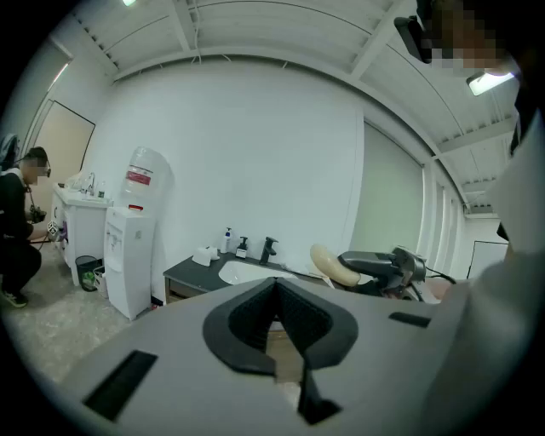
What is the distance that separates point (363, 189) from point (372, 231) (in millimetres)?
398

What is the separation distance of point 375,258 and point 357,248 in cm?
103.9

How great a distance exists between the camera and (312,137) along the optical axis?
3.025ft

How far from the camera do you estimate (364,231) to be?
100.6 cm

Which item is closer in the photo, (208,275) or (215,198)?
(208,275)

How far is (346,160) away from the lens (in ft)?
3.112

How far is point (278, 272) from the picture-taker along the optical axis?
77.5 centimetres

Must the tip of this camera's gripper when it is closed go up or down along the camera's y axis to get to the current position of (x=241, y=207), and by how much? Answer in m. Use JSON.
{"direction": "up", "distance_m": 0.112}

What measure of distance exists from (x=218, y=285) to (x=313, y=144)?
3.619 ft

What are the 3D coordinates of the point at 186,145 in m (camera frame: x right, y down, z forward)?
(-0.689, -0.562, 0.834)

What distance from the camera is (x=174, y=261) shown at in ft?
2.671

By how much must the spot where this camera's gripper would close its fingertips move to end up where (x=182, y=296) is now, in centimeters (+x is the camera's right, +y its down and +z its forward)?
(-34.9, 25.1, 26.6)

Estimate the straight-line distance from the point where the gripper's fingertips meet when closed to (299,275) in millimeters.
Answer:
770

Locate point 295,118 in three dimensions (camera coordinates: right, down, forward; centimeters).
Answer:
(17.7, -80.4, 91.1)

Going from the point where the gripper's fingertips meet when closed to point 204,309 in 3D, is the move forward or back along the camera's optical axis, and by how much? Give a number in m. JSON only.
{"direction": "back", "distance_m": 0.055}

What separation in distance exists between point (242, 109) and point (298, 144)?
56.1cm

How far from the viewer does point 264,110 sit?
88.9cm

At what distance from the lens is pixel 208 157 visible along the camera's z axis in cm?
85.0

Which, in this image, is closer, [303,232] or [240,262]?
[240,262]

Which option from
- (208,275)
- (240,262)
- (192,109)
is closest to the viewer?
(208,275)

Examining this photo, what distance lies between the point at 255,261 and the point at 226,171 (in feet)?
2.145

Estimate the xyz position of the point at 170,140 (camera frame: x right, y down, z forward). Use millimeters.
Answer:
(-864, -630, 819)

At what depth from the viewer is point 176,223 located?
823mm

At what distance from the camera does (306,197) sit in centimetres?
91.1

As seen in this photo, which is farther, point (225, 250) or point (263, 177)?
point (263, 177)

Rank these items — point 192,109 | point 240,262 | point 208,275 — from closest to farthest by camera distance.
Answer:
1. point 208,275
2. point 240,262
3. point 192,109

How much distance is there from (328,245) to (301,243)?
21.3 cm
